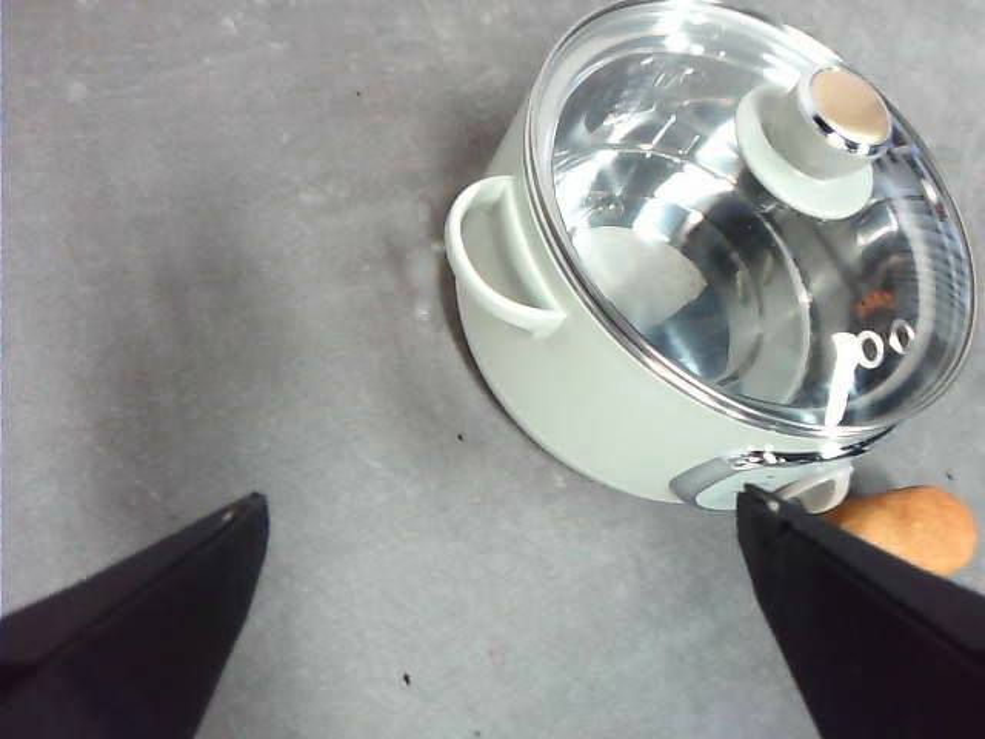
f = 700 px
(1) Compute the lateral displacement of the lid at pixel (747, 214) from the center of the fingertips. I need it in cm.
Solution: Right 15.1 centimetres
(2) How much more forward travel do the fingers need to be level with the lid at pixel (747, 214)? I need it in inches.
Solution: 12.9 inches
